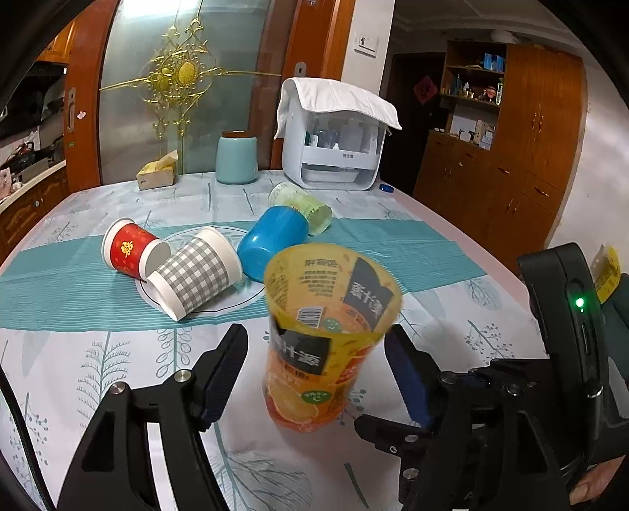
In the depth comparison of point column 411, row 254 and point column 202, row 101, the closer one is point column 411, row 254.
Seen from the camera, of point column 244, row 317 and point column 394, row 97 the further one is point column 394, row 97.
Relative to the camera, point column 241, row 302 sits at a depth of 25.5 centimeters.
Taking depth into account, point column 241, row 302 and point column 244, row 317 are 2.3 centimeters apart.
